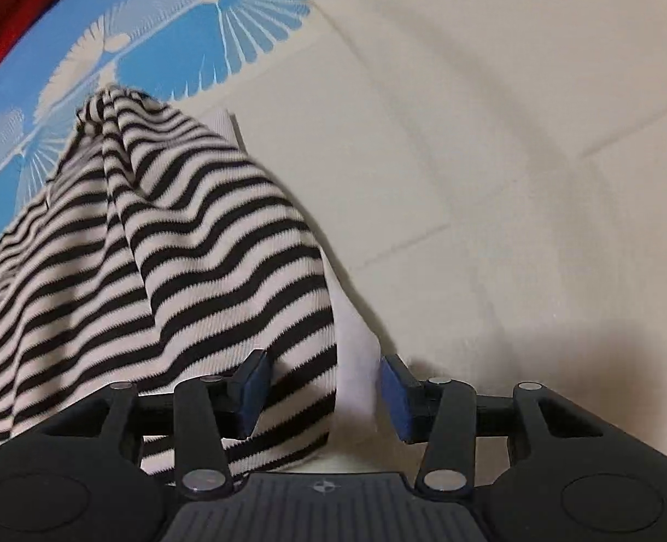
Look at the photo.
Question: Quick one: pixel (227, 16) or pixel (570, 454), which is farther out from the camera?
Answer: pixel (227, 16)

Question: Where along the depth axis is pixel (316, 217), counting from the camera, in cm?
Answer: approximately 22.9 cm

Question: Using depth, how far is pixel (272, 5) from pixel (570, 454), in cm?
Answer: approximately 37.0 cm

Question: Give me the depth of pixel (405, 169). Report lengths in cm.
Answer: approximately 22.1 cm

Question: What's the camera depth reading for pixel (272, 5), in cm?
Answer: approximately 30.0 cm

